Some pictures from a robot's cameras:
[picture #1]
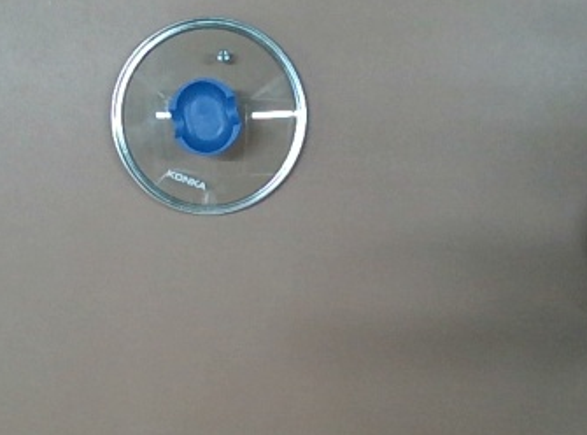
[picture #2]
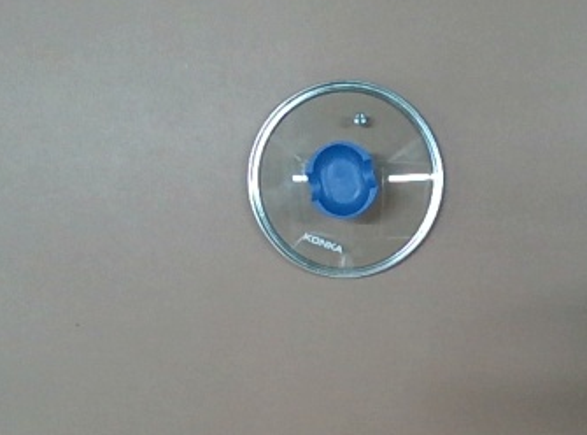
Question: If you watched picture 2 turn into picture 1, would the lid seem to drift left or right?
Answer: Left

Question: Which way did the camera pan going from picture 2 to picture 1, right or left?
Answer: Right

